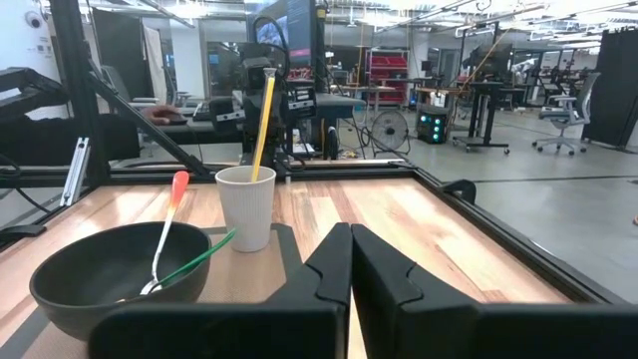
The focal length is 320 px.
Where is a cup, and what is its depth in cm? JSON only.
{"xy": [246, 197], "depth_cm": 41.9}
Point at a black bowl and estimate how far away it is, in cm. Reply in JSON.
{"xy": [94, 274], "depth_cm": 32.7}
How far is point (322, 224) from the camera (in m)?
0.539
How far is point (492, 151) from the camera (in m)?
4.473
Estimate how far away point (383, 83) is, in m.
5.024
